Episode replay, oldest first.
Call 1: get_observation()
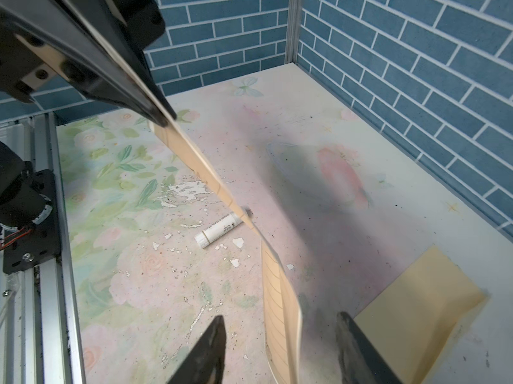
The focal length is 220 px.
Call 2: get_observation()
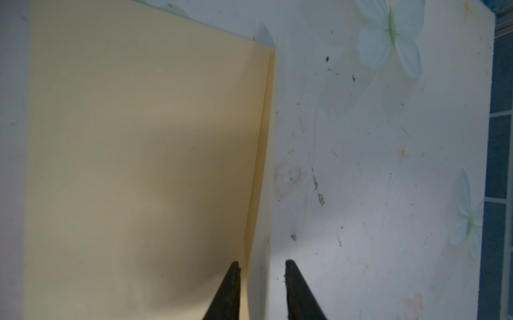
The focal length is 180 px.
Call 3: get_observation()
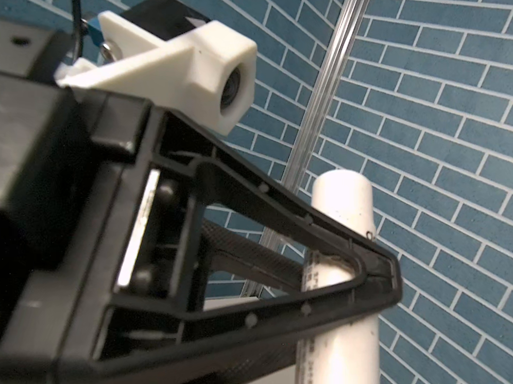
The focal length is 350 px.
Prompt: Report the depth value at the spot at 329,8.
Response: 74.8 centimetres

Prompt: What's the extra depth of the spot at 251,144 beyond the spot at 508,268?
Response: 30.0 centimetres

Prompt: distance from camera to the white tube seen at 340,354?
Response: 8.7 centimetres

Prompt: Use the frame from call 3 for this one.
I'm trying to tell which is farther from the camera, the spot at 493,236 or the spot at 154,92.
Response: the spot at 493,236

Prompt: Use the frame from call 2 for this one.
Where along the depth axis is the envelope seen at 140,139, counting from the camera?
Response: 8.7 centimetres

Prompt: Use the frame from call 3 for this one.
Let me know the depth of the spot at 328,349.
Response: 8.9 centimetres

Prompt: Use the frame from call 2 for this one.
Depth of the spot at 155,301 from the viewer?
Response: 9.1 centimetres

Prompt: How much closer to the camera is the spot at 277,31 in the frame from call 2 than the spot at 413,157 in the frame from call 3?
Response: 49.1 centimetres

